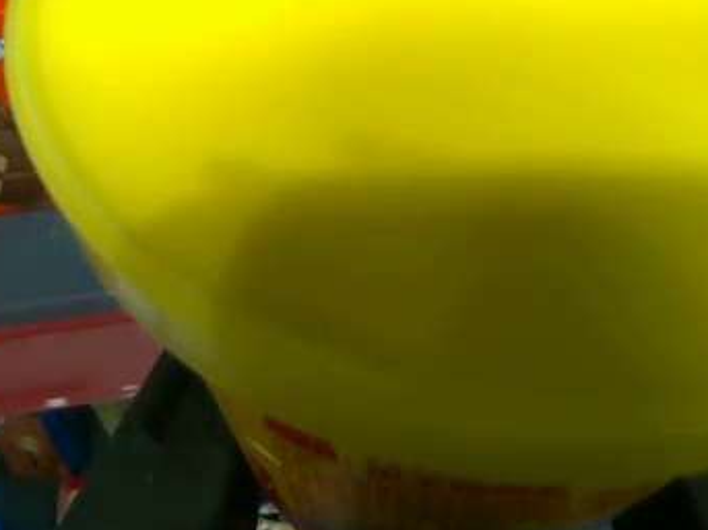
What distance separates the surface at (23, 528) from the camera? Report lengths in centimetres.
57.8 cm
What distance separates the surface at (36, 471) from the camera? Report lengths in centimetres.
59.5 cm
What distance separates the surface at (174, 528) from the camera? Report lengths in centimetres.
8.1 cm
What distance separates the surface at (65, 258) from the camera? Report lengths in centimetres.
29.7 cm
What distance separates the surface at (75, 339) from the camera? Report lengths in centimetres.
27.4 cm
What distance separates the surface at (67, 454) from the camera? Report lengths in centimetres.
56.3 cm
